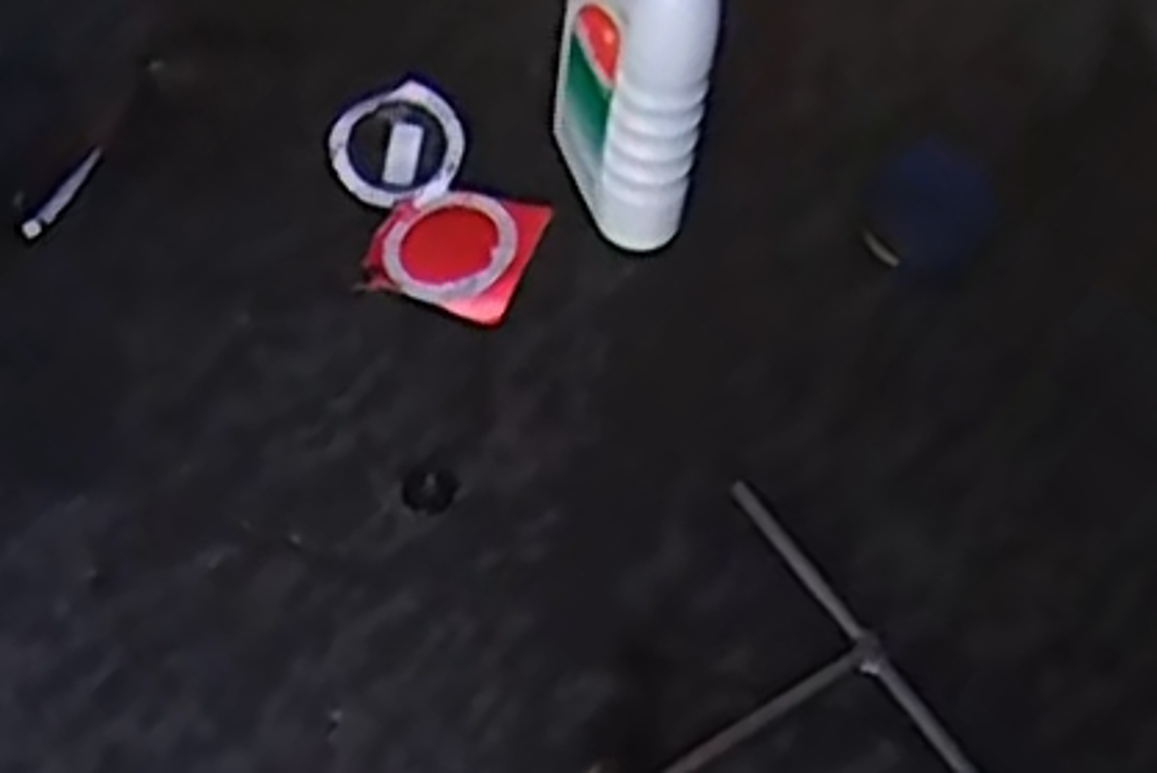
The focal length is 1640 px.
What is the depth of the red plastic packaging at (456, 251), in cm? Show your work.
Opposite edges: (378, 227), (525, 274)
Real span: about 7.8 cm
Span in pixels = sqrt((525 - 378)^2 + (274 - 227)^2) = 154 px
Distance = focal length * real span / span in pixels = 1640 * 7.8 / 154 = 83.1 cm
